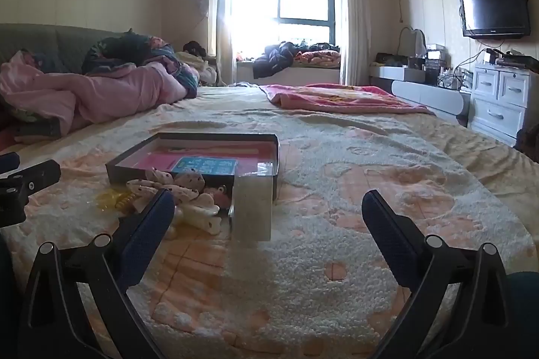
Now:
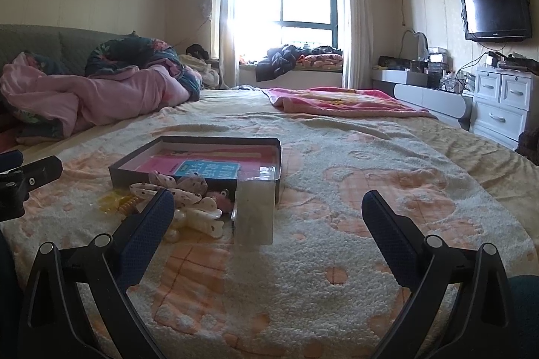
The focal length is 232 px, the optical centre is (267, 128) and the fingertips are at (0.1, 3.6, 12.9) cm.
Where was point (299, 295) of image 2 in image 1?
[298, 291]
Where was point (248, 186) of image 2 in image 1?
[246, 181]
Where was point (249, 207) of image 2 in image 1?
[246, 203]
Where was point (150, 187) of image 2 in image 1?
[147, 183]
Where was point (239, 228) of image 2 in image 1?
[237, 224]
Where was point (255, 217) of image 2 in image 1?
[252, 213]
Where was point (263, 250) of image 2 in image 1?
[261, 246]
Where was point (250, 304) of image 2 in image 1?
[248, 300]
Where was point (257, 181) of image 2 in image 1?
[254, 177]
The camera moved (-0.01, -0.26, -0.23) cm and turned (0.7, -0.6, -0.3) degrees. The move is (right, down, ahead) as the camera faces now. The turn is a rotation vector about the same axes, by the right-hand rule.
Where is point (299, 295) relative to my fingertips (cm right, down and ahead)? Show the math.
Same point in image 1: (298, 291)
Lens distortion: too large to triangulate
Estimated depth ≈ 16.8 cm
Right of the camera ≈ 2.9 cm
Down from the camera ≈ 15.1 cm
Offset = (right, down, depth) - fingertips = (2.9, 15.1, 16.8) - (0.1, 3.6, 12.9) = (2.8, 11.5, 3.9) cm
Between the fingers? no
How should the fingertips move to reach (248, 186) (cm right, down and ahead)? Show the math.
Same point in image 1: (246, 181)
Lens distortion: small
Corrected for the turn = (246, 181) rotated by (-0.7, 0.6, 0.3) degrees = (248, 184)
Parallax in y = 184 - 186 = -2 px, too small to triangulate
Estimated depth ≈ 23.6 cm
Right of the camera = (x - centre x) · depth / focal length = (248 - 267) · 23.6 / 232 = -1.9 cm
Down from the camera = (y - centre y) · depth / focal length = (186 - 128) · 23.6 / 232 = 5.9 cm
Offset = (right, down, depth) - fingertips = (-1.9, 5.9, 23.6) - (0.1, 3.6, 12.9) = (-2.0, 2.3, 10.7) cm
Between the fingers? no
